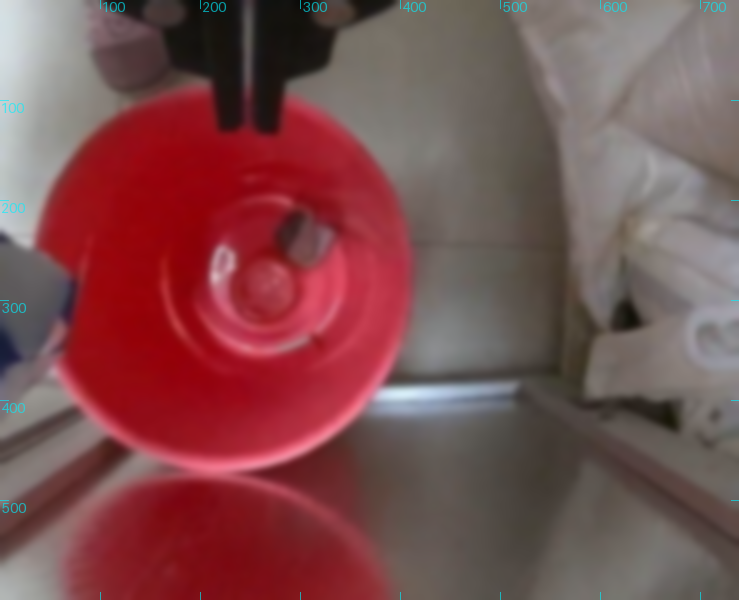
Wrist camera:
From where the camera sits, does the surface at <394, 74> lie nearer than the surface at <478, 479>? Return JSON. {"estimate": false}
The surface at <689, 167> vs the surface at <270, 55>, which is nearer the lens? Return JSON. {"estimate": "surface at <270, 55>"}
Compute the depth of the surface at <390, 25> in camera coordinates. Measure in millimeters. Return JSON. {"estimate_mm": 511}
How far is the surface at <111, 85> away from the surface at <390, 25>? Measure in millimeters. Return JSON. {"estimate_mm": 307}
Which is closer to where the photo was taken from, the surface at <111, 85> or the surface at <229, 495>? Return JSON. {"estimate": "surface at <229, 495>"}
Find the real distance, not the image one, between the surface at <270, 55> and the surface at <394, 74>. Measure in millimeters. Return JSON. {"estimate_mm": 471}
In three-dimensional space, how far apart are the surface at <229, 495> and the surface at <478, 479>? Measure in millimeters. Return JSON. {"estimate_mm": 138}
